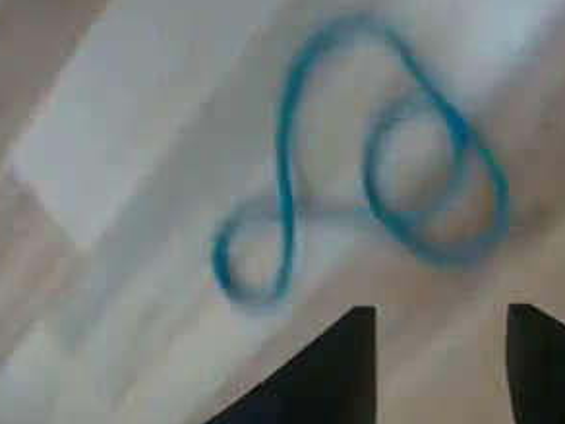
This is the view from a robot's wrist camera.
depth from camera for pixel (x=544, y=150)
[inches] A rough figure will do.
Somewhere near 5 inches.

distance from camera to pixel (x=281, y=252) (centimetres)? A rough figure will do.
About 17 centimetres.

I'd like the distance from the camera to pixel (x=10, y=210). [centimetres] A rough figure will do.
Pixel (x=10, y=210) sits about 22 centimetres away.

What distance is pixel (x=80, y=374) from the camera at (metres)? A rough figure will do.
Estimated at 0.21 metres.

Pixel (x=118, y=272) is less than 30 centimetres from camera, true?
Yes

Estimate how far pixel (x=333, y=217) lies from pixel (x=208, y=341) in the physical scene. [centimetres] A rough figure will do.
Close to 6 centimetres.

